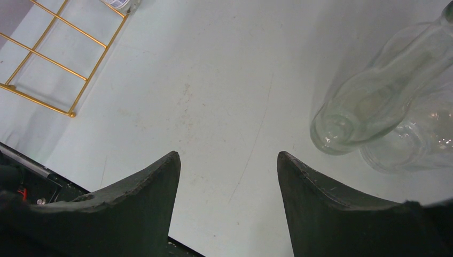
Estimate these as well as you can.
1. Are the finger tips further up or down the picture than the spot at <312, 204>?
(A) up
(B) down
(A) up
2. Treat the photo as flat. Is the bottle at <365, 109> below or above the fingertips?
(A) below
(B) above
(B) above
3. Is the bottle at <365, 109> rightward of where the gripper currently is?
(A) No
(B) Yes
(B) Yes
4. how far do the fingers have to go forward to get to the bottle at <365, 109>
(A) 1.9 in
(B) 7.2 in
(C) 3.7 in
(C) 3.7 in
